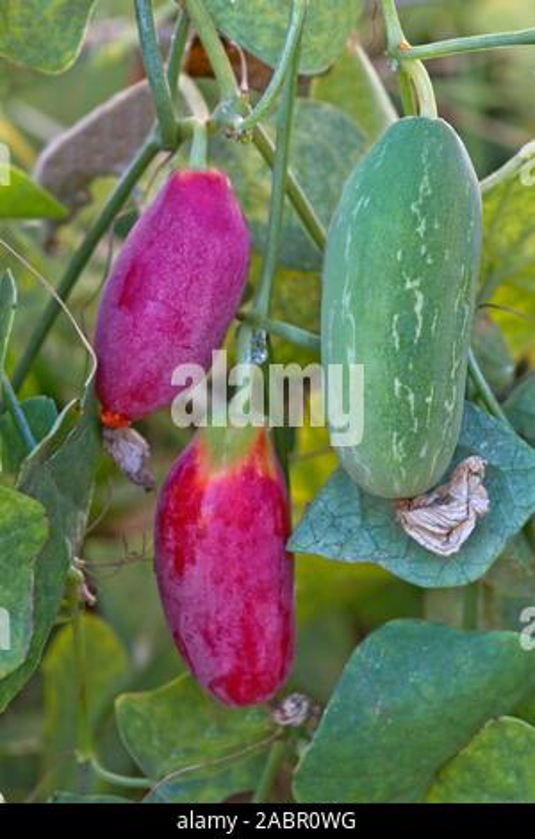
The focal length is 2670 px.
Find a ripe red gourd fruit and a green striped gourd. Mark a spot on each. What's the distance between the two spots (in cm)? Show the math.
Ripe red gourd fruit: at (227, 564), depth ≈ 41.0 cm
Green striped gourd: at (403, 302), depth ≈ 39.1 cm
Difference in the image plane ≈ 4.7 cm
Depth difference = 41.0 - 39.1 = 1.9 cm
Straight-line distance = √(difference in the image plane² + depth difference²) = √(4.7² + 1.9²) = 5.1 cm
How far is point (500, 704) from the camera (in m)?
0.441
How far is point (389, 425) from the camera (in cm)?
39.4
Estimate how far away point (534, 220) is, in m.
0.481
